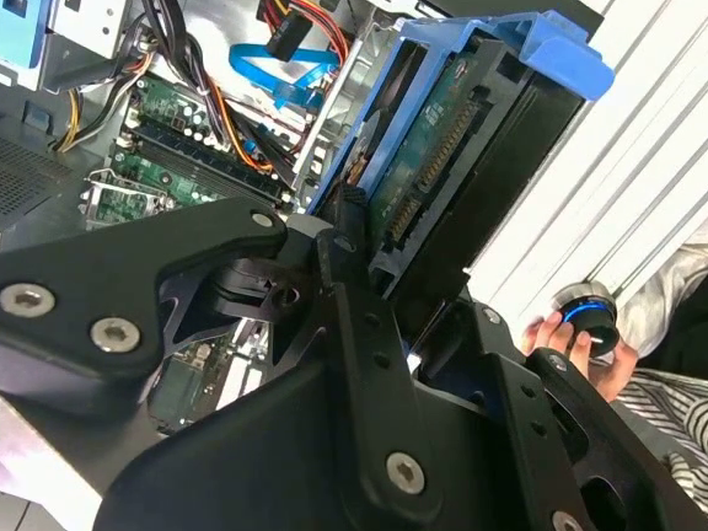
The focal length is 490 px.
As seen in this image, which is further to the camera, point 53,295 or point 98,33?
point 98,33

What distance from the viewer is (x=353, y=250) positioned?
4.69 inches

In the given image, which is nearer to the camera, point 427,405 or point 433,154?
point 427,405

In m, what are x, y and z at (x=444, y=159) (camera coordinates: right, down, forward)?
(0.021, -0.025, 0.114)

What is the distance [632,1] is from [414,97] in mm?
351

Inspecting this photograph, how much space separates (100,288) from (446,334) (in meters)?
0.082

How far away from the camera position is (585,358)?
0.483 metres

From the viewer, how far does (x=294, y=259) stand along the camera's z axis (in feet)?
0.378

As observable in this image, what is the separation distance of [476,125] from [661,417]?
0.867 meters

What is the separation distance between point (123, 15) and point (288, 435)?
0.857 feet

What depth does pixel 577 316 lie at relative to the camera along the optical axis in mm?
499

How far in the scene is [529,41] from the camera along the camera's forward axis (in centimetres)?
9.6

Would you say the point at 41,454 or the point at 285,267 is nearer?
the point at 41,454

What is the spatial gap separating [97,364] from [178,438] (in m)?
0.014

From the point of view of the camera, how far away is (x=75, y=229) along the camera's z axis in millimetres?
457

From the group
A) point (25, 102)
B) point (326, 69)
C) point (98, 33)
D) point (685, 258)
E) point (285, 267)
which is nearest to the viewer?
point (285, 267)

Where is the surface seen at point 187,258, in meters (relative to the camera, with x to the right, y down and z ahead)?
(-0.030, -0.001, 0.087)

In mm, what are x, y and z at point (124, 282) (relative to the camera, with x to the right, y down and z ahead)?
(-35, 3, 75)

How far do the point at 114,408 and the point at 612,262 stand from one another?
533mm

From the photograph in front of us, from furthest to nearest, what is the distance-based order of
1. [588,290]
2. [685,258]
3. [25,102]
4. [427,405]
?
[685,258], [588,290], [25,102], [427,405]

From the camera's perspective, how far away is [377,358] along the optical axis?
83 millimetres

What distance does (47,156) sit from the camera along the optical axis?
40.9 cm

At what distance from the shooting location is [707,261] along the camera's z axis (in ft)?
2.423
